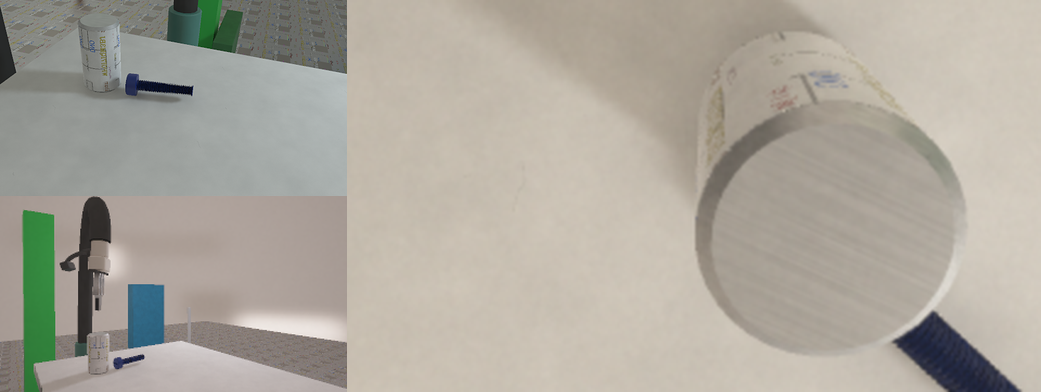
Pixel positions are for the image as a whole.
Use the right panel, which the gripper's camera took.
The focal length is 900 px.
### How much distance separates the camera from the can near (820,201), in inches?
8.3 in

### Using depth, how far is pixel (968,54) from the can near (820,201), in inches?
5.5 in

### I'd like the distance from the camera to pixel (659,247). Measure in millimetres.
346 mm

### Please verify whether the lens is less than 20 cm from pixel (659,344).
no

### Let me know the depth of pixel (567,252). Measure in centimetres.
34.7 cm

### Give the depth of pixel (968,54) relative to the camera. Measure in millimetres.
321 mm

